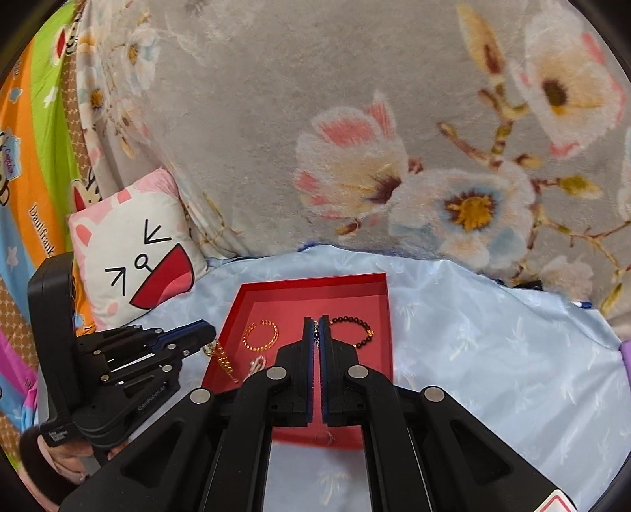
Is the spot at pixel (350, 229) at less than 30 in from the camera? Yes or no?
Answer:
Yes
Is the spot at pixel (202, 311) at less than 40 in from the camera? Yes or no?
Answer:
Yes
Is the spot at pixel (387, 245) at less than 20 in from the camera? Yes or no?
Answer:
Yes
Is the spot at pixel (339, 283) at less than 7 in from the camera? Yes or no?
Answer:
No
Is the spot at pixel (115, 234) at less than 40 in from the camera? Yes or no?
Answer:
Yes
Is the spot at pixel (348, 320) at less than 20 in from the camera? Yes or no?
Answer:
Yes
